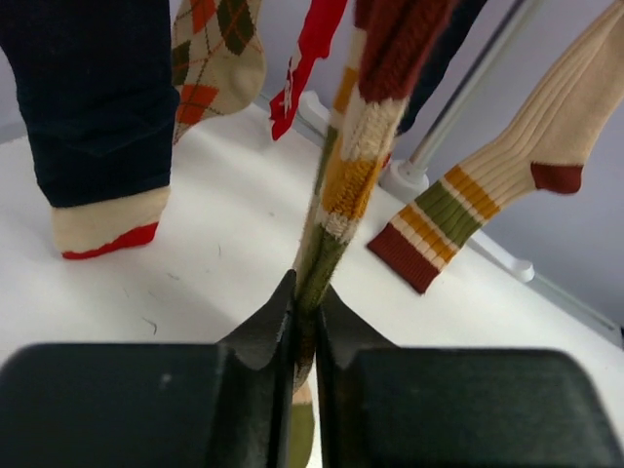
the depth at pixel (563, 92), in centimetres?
approximately 27.5 cm

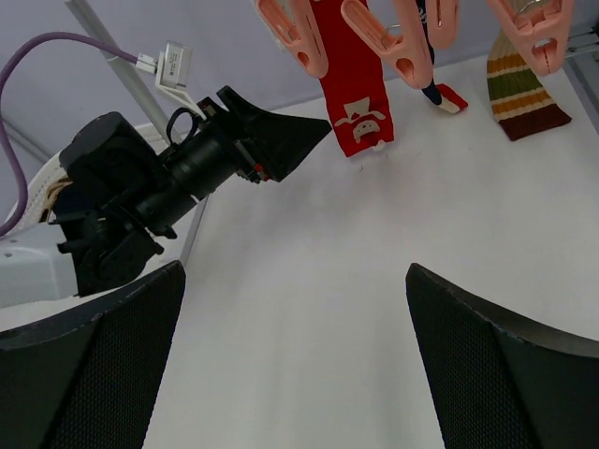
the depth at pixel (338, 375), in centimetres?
approximately 38.8 cm

